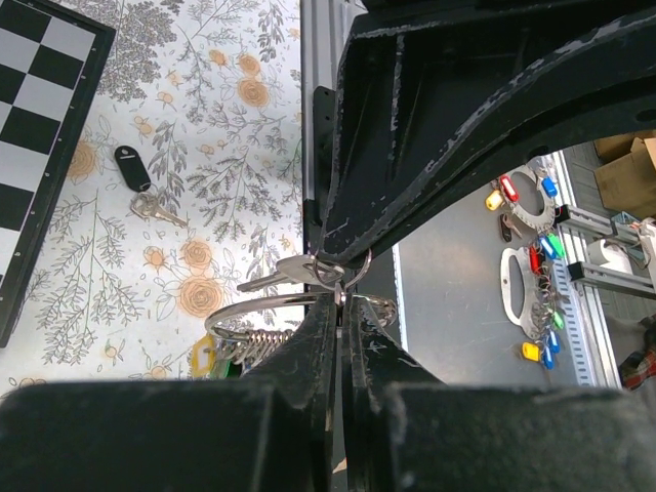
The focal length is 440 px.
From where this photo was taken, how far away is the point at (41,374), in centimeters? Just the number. 34.2
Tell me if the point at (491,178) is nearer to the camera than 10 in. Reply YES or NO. YES
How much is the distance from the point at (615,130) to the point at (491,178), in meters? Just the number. 0.041
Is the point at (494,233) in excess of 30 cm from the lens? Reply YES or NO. YES
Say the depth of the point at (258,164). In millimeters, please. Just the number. 506
